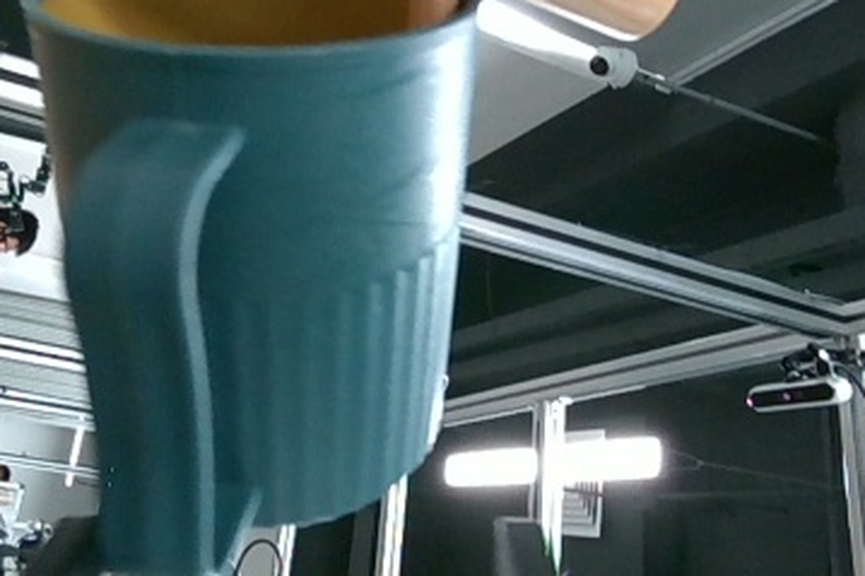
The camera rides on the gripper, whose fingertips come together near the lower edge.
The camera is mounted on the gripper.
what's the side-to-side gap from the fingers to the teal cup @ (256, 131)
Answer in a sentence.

It comes to 5 millimeters left.

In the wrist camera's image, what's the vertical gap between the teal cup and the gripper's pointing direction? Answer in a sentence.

That's 75 millimeters up, gripper frame.

